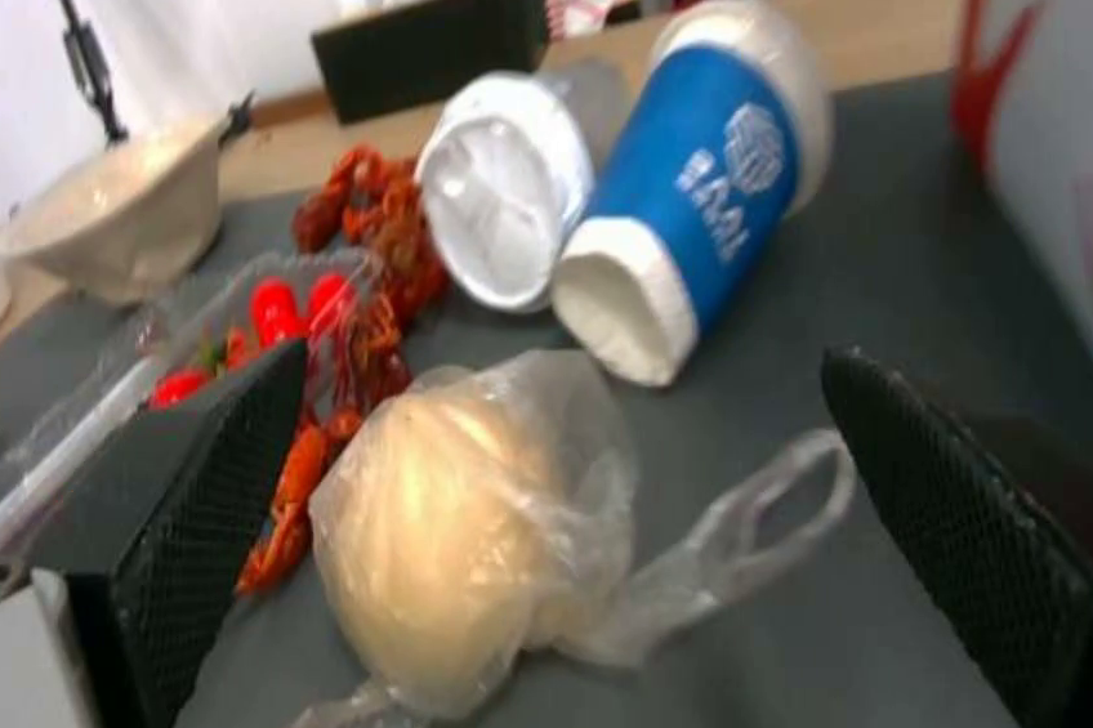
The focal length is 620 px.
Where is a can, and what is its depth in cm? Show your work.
Location: (719, 155)
Endpoints: (611, 152), (776, 226)
Apparent span = sqrt((776 - 611)^2 + (226 - 152)^2) = 181 px
Physical span ≈ 7.4 cm
Distance from the camera = focal length * physical span / apparent span = 620 * 7.4 / 181 = 25.3 cm
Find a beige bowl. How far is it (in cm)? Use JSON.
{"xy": [126, 219], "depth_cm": 42.4}
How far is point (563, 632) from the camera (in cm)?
18.4
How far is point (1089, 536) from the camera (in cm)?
7.1
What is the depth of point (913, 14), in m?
0.458
